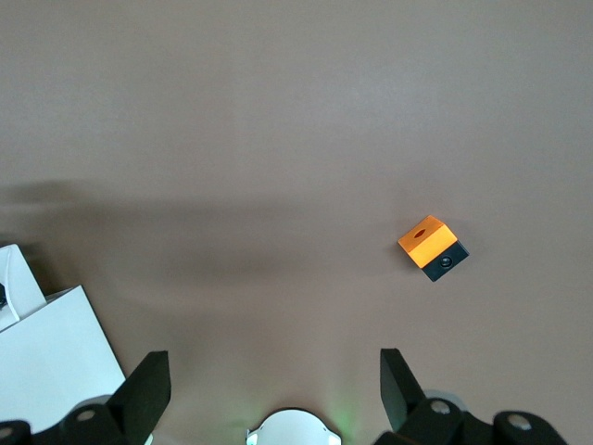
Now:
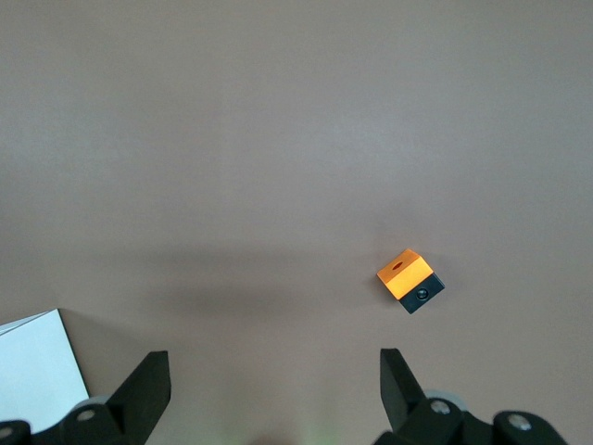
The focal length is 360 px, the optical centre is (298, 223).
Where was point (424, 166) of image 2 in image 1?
[449, 127]
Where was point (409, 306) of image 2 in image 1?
[432, 274]
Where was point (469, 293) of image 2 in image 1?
[493, 258]
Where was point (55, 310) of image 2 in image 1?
[78, 286]
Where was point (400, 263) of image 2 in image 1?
[423, 231]
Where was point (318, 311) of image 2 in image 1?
[338, 279]
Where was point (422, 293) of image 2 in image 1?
[445, 261]
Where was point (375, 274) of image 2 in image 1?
[396, 242]
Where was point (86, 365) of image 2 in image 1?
[114, 337]
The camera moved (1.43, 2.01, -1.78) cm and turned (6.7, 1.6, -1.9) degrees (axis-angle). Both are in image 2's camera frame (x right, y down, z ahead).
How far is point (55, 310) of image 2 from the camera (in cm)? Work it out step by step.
Match in image 1: (78, 286)
Lens distortion: small
Corrected for the turn = (78, 286) rotated by (-6.7, -1.6, 1.9) degrees = (55, 324)
Disparity in y = 324 − 310 = 14 px
Pixels from centre = 324 − 223 = 101 px
Depth = (focal length × move down − pixels from centre × move ahead) ÷ disparity = (360 × 2.01 − 101 × (-1.78)) ÷ 14 = (723.6 − (-179.78)) ÷ 14 = 903.38 ÷ 14 = 64.5 cm
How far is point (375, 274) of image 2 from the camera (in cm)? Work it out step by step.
Match in image 1: (396, 242)
Lens distortion: small
Corrected for the turn = (396, 242) rotated by (-6.7, -1.6, 1.9) degrees = (385, 287)
Disparity in y = 287 − 274 = 13 px
Pixels from centre = 287 − 223 = 64 px
Depth = (focal length × move down − pixels from centre × move ahead) ÷ disparity = (360 × 2.01 − 64 × (-1.78)) ÷ 13 = (723.6 − (-113.92)) ÷ 13 = 837.52 ÷ 13 = 64.4 cm
